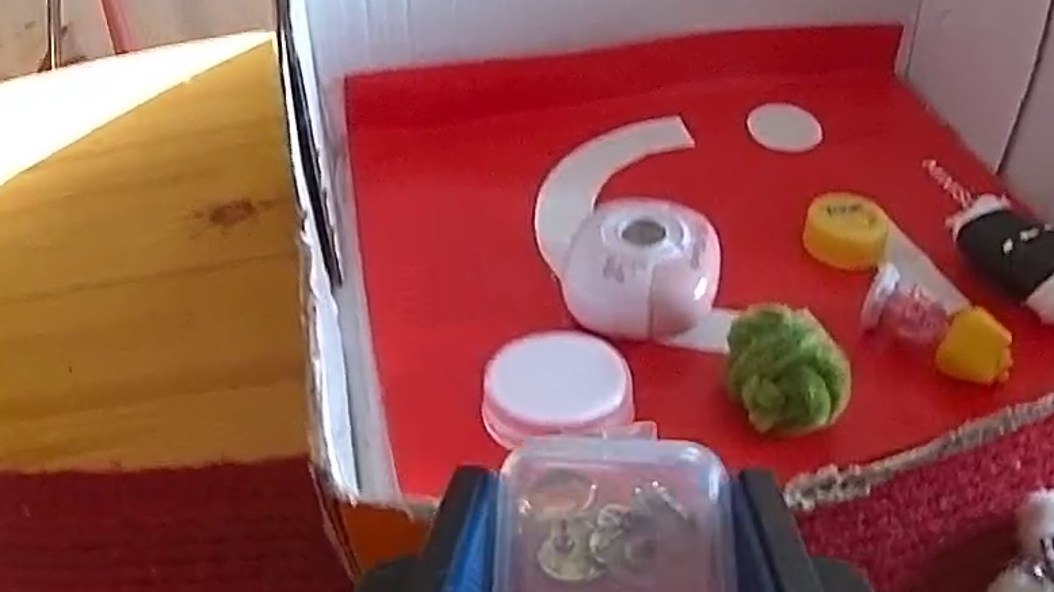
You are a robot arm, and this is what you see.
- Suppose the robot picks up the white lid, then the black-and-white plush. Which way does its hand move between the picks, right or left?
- Right.
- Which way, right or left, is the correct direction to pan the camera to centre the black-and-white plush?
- Right.
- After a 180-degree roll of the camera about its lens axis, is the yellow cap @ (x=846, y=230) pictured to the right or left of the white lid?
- Left.
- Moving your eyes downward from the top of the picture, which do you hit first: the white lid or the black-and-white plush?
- The black-and-white plush.
